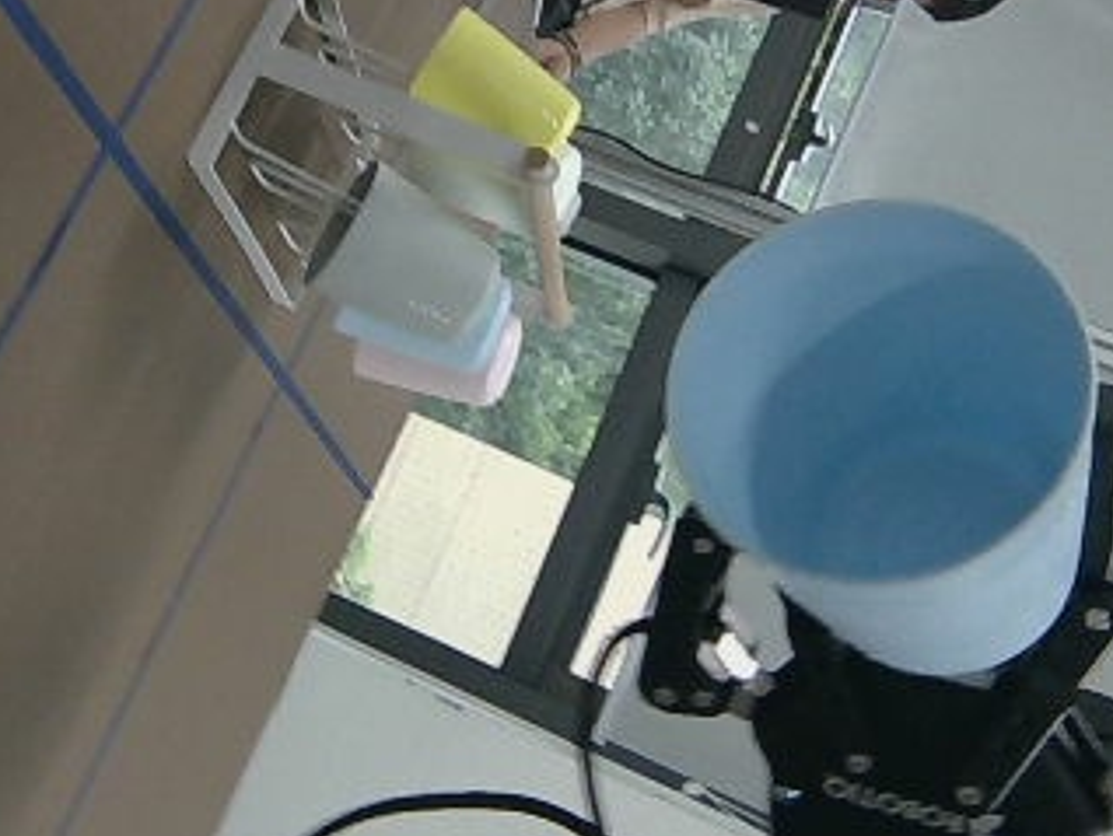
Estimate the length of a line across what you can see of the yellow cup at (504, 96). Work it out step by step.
Physical span ≈ 8.2 cm
Opposite edges: (436, 48), (564, 139)
Span in pixels = √((564 - 436)² + (139 - 48)²) = 157 px
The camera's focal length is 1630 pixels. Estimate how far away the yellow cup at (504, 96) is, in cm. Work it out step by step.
Distance from the camera = focal length × physical span / span in pixels = 1630 × 8.2 / 157 = 85.1 cm
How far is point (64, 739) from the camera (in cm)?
95.6
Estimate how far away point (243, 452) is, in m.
1.084
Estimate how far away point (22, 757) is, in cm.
90.8
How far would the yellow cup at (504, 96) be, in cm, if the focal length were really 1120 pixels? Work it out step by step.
Distance from the camera = focal length × physical span / span in pixels = 1120 × 8.2 / 157 = 58.5 cm
